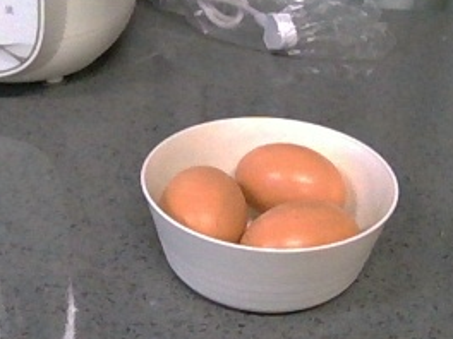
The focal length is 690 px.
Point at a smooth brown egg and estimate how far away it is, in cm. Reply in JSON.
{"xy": [203, 199], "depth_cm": 31.2}
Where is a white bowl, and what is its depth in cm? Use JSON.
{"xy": [246, 278], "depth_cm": 28.5}
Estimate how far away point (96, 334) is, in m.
0.294
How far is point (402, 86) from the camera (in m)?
0.534
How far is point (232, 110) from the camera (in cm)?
49.2
